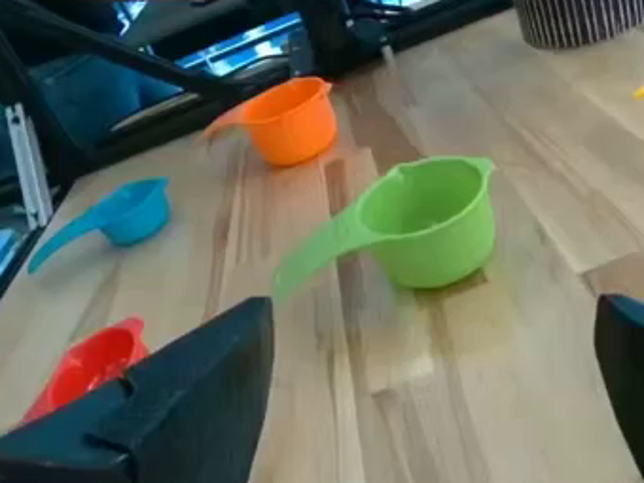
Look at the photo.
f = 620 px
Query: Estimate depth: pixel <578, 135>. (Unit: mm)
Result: 426mm
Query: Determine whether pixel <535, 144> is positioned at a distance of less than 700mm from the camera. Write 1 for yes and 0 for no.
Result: 1
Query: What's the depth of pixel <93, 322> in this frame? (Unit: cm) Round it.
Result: 48cm
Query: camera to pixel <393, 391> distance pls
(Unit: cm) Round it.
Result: 31cm
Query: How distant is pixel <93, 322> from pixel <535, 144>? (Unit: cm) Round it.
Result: 36cm
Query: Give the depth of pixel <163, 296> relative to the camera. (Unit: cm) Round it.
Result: 48cm
